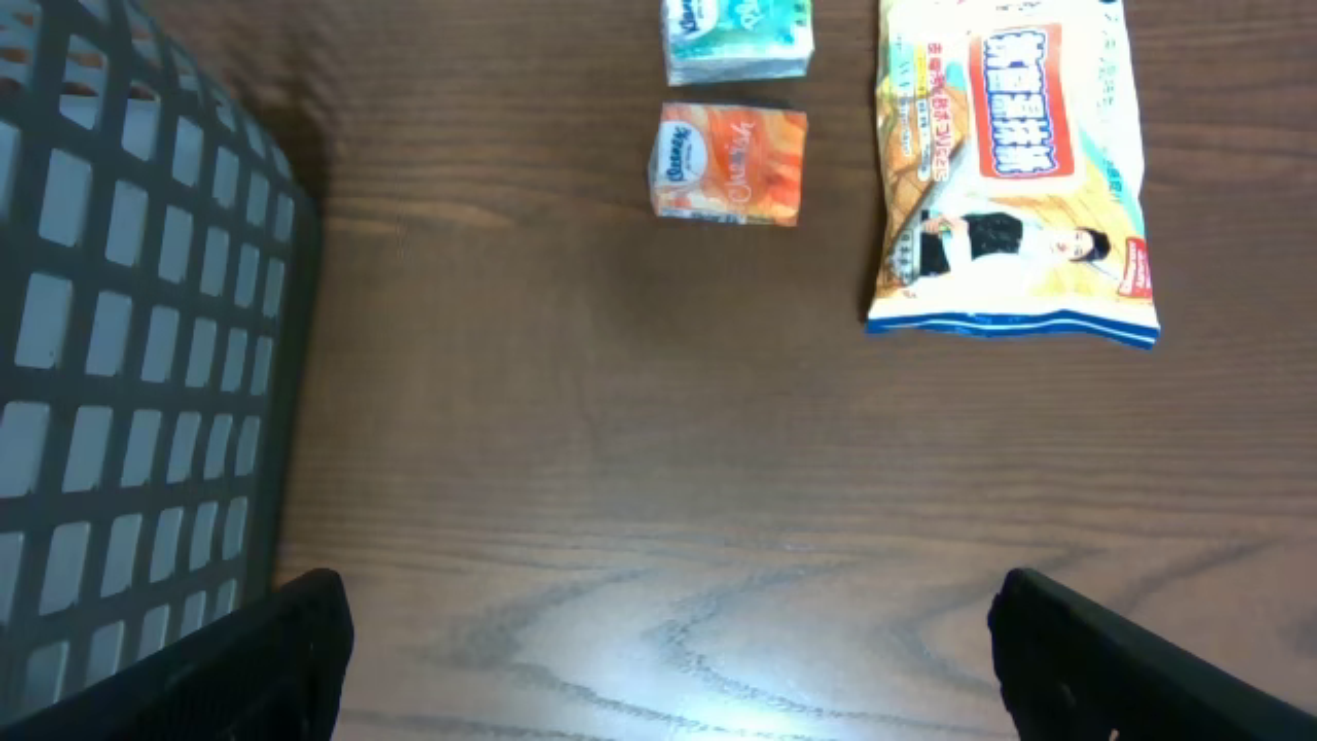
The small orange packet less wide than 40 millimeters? no
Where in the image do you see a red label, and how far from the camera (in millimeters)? 1011,167, 309 millimeters
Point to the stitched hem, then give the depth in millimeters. There isn't a stitched hem in this view.
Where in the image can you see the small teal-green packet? 735,38
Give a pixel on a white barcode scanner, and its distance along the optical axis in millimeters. I don't see a white barcode scanner.
